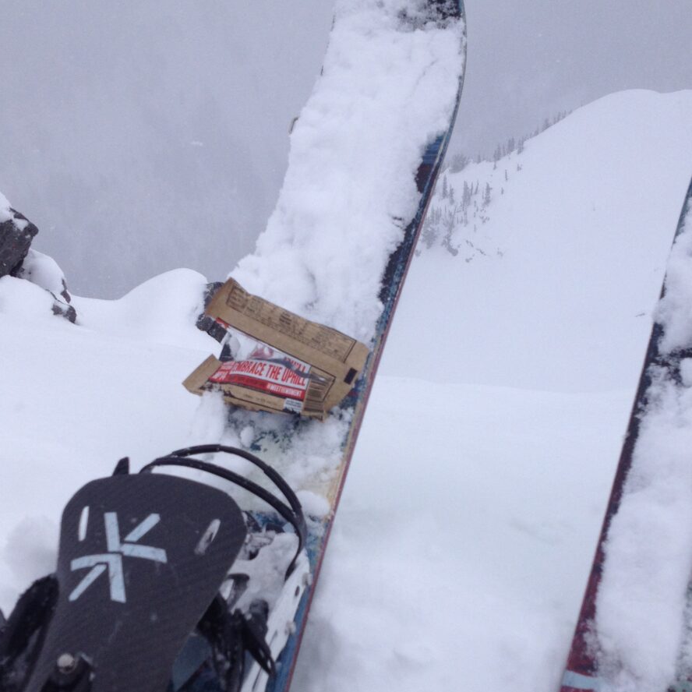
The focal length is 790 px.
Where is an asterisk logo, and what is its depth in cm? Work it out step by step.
Location: (116, 556)
Endpoints: (68, 599), (160, 517)
Size in pixels = sqrt((160 - 68)^2 + (599 - 517)^2) = 123 px
Actual size: about 6.5 cm
Depth = focal length * actual size / size in pixels = 790 * 6.5 / 123 = 41.7 cm
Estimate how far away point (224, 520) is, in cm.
44.0
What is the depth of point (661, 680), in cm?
51.8
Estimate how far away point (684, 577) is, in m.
0.55
